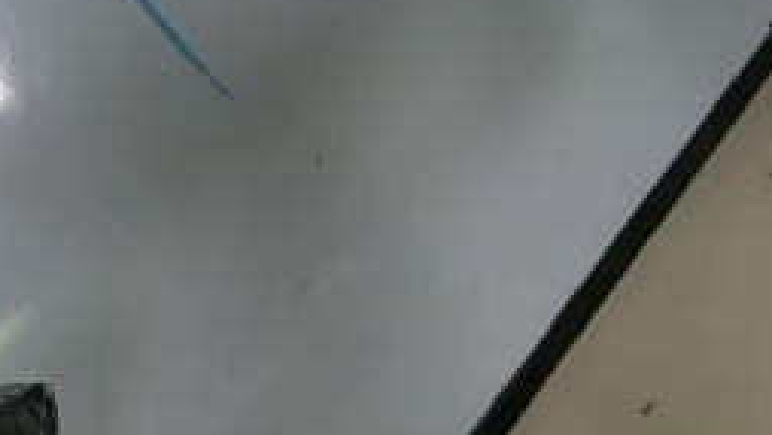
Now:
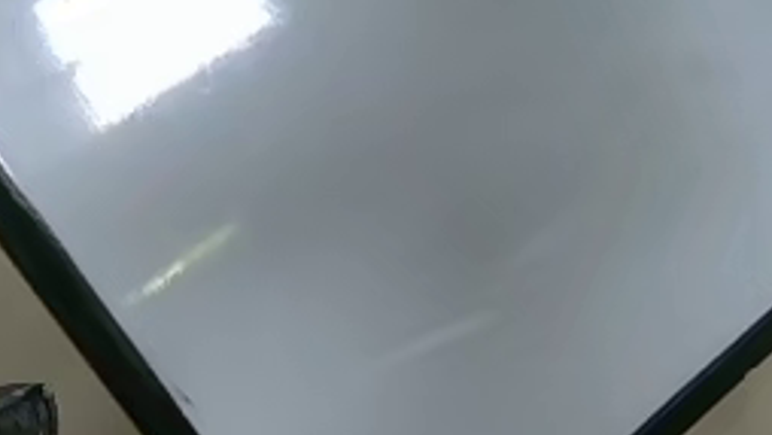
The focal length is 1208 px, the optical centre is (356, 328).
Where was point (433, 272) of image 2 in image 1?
out of view
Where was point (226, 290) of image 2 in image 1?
out of view
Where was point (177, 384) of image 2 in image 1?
out of view
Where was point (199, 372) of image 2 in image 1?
out of view
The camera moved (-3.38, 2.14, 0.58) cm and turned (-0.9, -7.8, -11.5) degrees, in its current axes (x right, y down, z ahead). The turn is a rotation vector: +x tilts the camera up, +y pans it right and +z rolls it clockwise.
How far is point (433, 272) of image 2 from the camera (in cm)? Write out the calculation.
Same point in image 1: out of view, so can't triangulate
Depth ≈ 14.2 cm
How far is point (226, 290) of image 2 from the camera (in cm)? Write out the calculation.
Same point in image 1: out of view, so can't triangulate
Depth ≈ 13.5 cm
